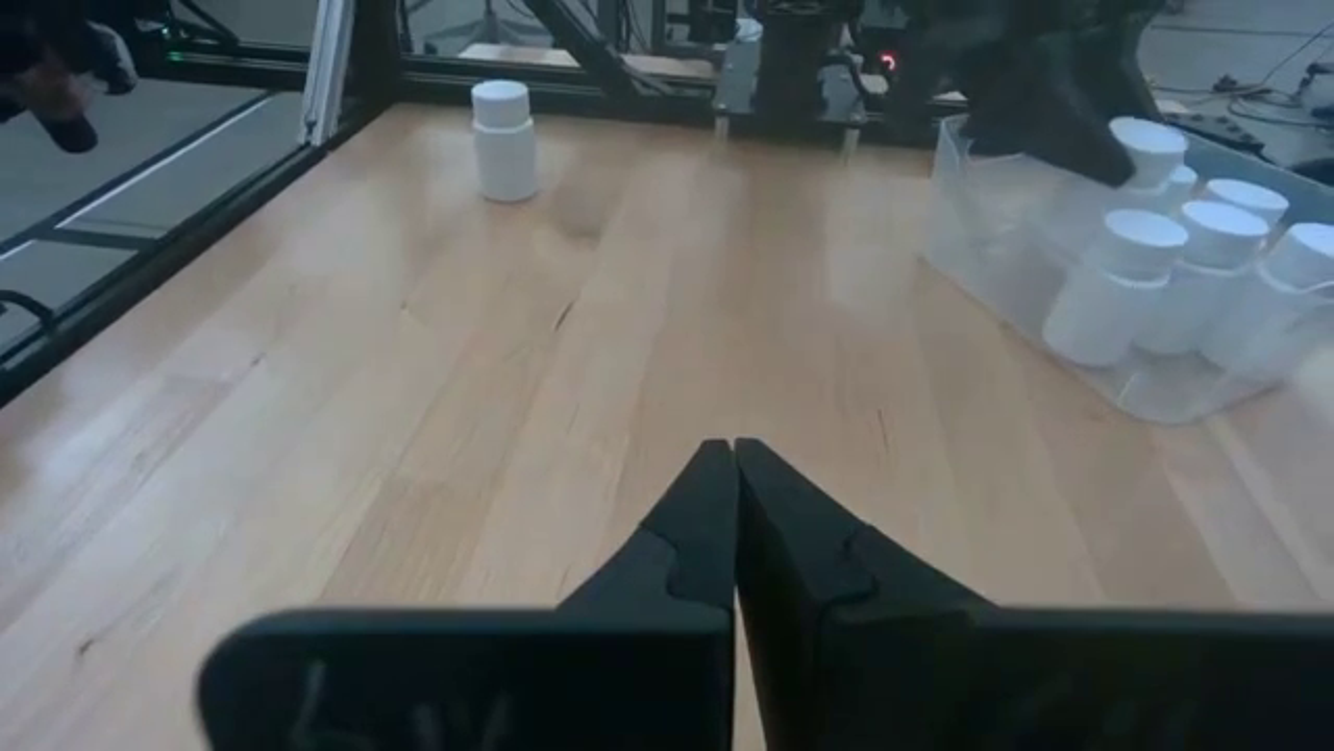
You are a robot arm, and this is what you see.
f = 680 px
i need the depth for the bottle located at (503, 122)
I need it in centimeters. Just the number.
43.2
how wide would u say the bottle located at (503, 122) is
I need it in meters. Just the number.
0.038
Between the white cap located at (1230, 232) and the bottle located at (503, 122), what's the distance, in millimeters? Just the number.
399
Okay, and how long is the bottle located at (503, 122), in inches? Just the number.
3.0
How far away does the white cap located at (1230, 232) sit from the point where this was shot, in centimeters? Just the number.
31.8
